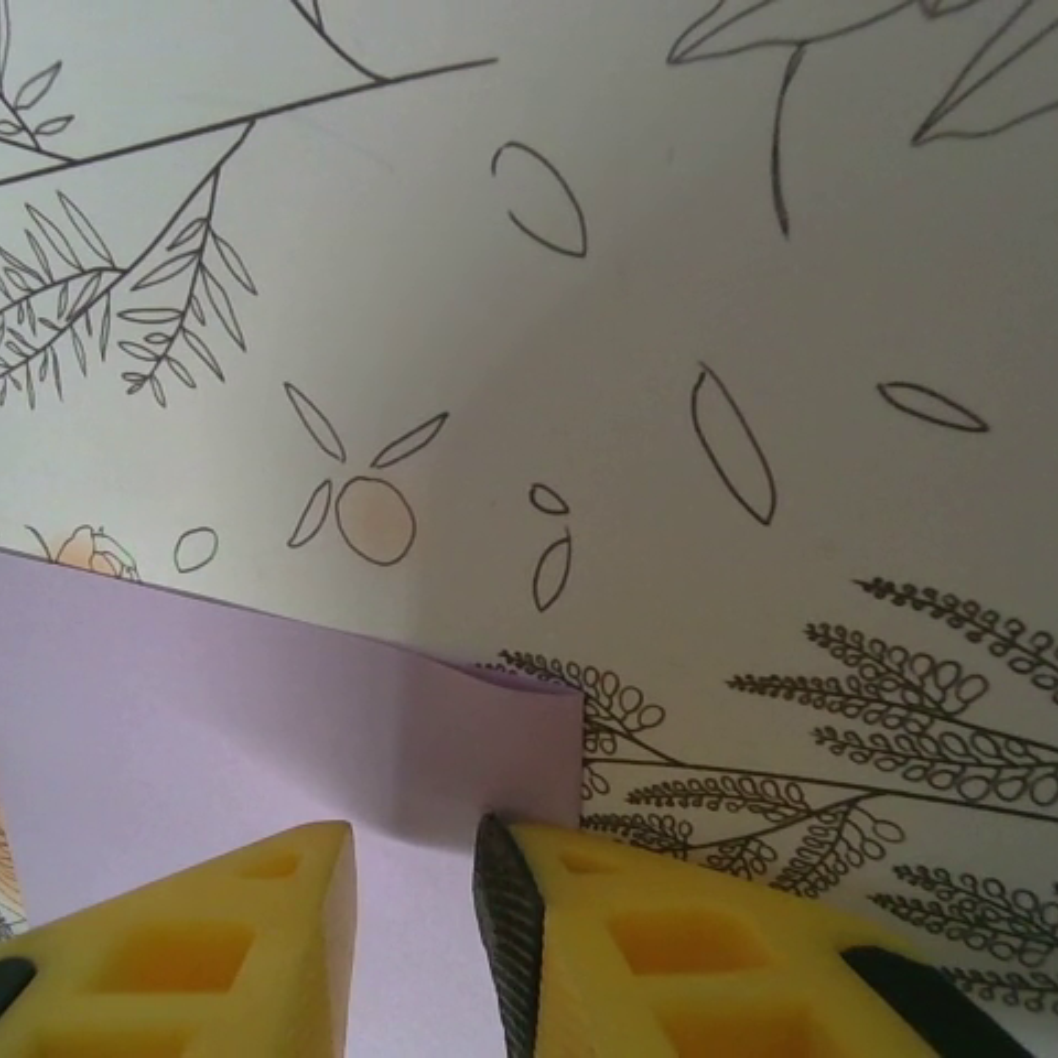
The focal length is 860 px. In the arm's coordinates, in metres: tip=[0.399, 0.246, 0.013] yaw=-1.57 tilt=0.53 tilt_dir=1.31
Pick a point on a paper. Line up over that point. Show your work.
Paper: pixel (166, 728)
Where the gripper would land: (445, 845)
Error right in the picture ≈ -0.041 m
Error up in the picture ≈ 0.004 m
Picture right, in the arm's axes = (cos(yaw), sin(yaw)) = (cos(-1.57), sin(-1.57)) = (0.001, -1.000)
Picture up, in the arm's axes = (-sin(yaw), cos(yaw)) = (1.000, 0.001)
Move = error right × picture right + error up × picture up = -0.041 × (0.001, -1.000) + 0.004 × (1.000, 0.001) = (0.004, 0.041) m
New position = tip + move = (0.399, 0.246) + (0.004, 0.041) = (0.403, 0.287) m
Length of the move = √(0.004² + 0.041²) = 0.041 m
Lined up before the move (within 0.02 m)? 0.041 ≥ 0.02, so no
